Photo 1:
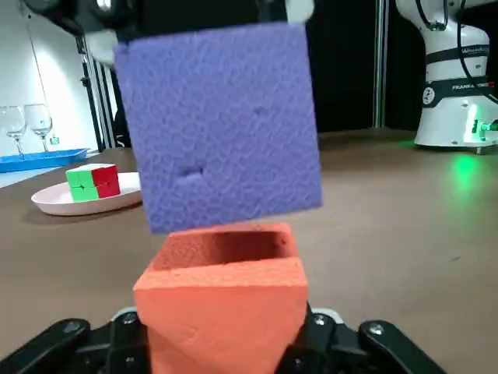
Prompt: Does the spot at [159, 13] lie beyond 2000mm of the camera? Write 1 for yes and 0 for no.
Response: 0

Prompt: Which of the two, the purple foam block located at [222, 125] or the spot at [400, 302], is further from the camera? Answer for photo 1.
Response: the spot at [400, 302]

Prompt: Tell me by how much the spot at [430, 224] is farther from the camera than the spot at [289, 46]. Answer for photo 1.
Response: roughly 205mm

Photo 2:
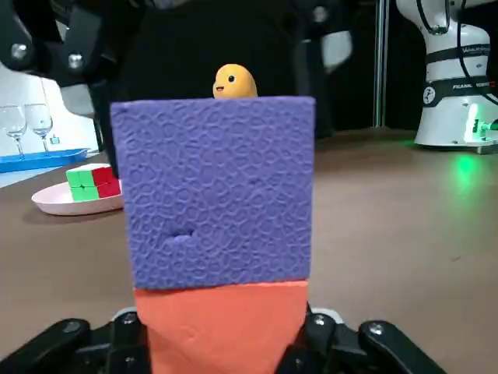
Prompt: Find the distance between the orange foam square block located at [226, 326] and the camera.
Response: roughly 99mm

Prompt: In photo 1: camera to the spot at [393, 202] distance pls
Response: roughly 359mm

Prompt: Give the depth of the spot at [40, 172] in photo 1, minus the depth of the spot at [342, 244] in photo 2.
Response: 564mm

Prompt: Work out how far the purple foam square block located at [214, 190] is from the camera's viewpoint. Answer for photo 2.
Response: roughly 87mm

